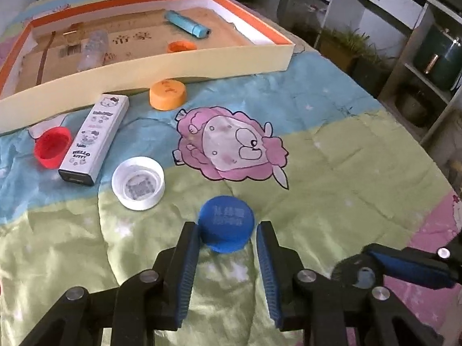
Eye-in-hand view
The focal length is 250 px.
1. What's the distance to the blue cap at pixel (227,220) from the camera position (mm)? Number only.
119
2. How wide does the hand have to open to take the blue cap at pixel (227,220) (mm)? Number only.
28
3. Would you say the orange cap at pixel (168,94) or the red plastic cap at pixel (51,147) is farther from the camera?
orange cap
4. The blue cap at pixel (227,220) is how far from the red plastic cap at pixel (51,147) (mm)? Number only.
130
